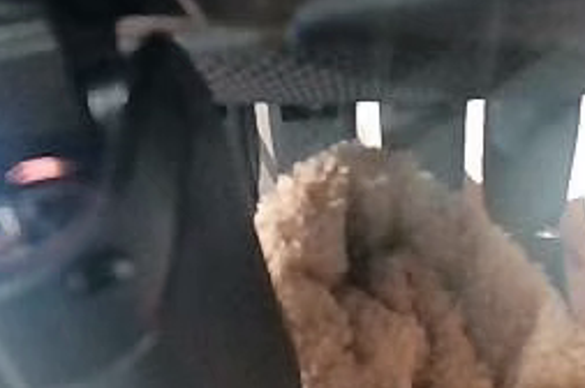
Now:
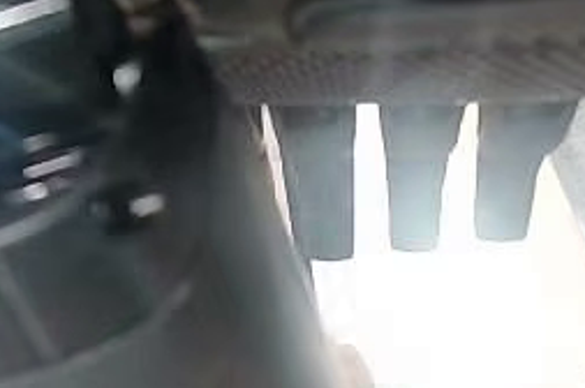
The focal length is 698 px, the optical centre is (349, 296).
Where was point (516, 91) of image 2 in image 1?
on the gripper
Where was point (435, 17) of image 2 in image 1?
on the gripper
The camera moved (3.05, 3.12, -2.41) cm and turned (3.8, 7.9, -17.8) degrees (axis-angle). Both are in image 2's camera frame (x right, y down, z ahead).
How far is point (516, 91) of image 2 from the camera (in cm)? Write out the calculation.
Match in image 1: it moves with the camera, so can't triangulate
Estimated depth ~ 8.1 cm
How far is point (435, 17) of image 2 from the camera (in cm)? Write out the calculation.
Match in image 1: it moves with the camera, so can't triangulate
Estimated depth ~ 6.3 cm
